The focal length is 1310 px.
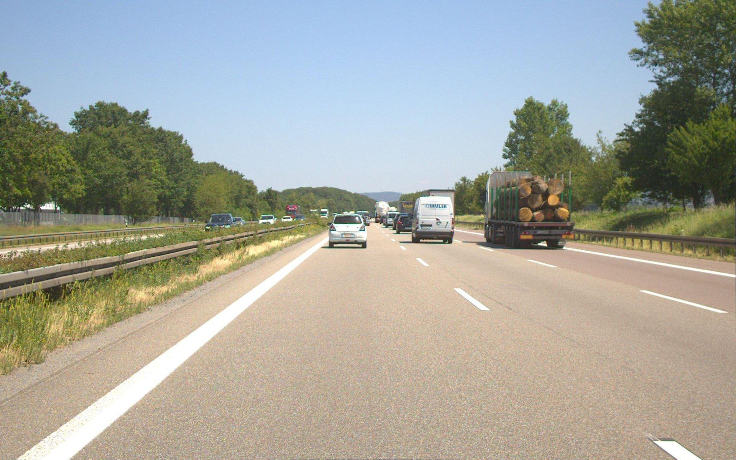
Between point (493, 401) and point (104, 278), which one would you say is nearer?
point (493, 401)

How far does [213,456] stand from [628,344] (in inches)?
336

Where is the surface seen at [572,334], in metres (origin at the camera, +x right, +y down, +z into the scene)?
(2.68, 1.40, 17.04)

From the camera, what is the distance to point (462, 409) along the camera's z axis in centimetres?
1028

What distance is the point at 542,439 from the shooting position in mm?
8937

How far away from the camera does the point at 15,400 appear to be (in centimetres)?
1098

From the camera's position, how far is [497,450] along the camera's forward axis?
28.1 feet

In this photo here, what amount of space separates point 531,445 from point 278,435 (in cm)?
173

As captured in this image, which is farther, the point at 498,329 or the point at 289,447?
the point at 498,329

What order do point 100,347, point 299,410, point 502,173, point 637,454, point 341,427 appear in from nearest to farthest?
point 637,454 → point 341,427 → point 299,410 → point 100,347 → point 502,173

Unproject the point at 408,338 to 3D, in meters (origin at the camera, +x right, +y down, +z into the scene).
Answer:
(0.53, 1.37, 16.08)

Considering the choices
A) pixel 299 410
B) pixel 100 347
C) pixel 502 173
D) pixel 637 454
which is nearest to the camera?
pixel 637 454

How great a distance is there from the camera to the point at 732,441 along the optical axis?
29.6 ft

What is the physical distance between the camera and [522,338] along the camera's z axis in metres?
16.4

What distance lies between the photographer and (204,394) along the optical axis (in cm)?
1104

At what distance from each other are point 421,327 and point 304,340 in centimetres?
240

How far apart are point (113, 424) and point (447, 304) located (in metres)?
12.9

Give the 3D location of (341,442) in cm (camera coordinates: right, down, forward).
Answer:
(-16, 146, 888)

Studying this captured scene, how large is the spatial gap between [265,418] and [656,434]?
286 centimetres

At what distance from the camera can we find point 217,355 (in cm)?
1400

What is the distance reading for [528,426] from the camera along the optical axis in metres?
9.48

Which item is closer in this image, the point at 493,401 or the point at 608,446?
the point at 608,446

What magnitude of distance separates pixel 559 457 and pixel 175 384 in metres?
4.46
